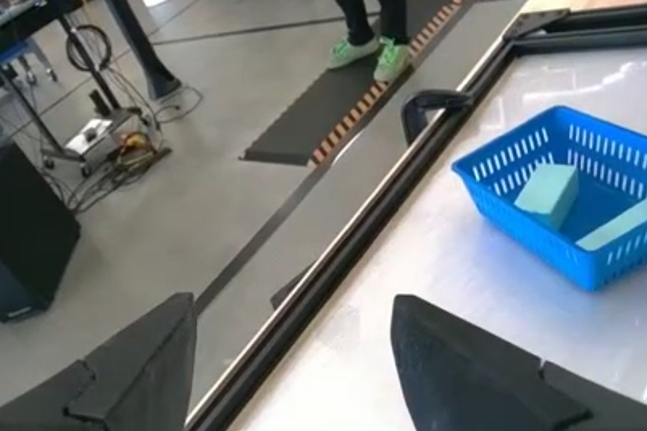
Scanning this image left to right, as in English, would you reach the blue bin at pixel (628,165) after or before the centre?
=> After.
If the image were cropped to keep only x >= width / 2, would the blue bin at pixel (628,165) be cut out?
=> No.
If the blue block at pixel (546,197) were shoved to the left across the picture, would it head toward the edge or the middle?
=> The middle.
